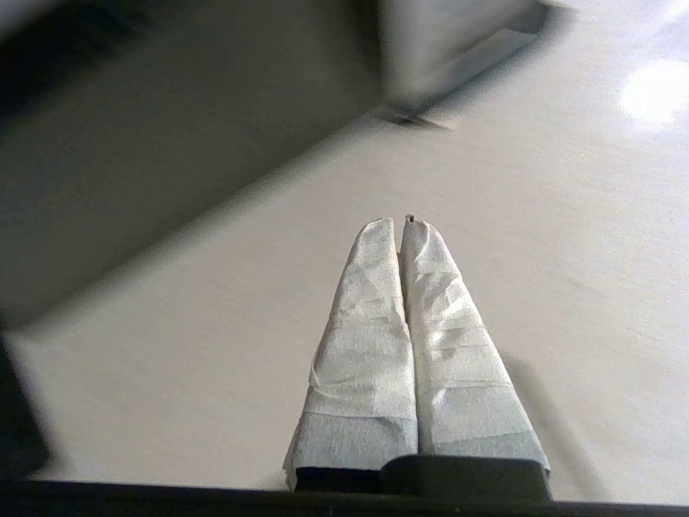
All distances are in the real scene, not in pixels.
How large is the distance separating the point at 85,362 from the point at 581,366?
0.426m

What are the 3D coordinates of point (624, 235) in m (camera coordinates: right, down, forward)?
(0.237, -0.020, 0.389)

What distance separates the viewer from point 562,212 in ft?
1.296

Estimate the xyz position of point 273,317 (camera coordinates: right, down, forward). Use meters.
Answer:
(-0.063, 0.051, 0.402)

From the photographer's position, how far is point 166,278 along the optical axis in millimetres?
415

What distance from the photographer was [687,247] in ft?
1.257

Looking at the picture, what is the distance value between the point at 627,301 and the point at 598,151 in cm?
13.0

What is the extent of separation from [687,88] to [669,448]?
0.303 m

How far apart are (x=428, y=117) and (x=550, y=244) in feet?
0.506

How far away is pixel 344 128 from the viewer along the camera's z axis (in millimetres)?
421

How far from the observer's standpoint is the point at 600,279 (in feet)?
1.266

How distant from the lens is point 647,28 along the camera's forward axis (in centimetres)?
40.6

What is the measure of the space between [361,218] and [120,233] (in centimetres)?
21.7

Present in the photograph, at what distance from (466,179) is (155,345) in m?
0.309

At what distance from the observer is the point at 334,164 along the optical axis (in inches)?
16.45

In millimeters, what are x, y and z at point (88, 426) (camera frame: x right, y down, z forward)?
(-223, 146, 402)

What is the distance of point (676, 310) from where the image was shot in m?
0.379

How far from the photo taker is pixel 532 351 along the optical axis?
0.381 metres
